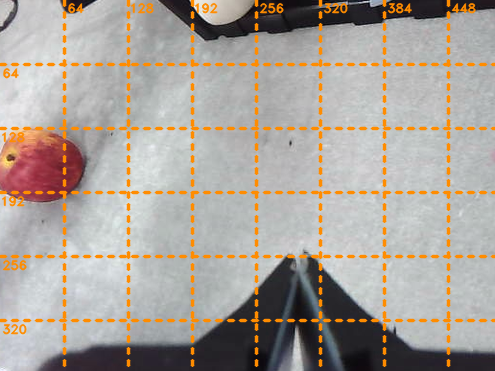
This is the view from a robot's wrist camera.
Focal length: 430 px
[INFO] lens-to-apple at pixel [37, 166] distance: 40.7 cm
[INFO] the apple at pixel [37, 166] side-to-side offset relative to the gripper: left by 25.0 cm
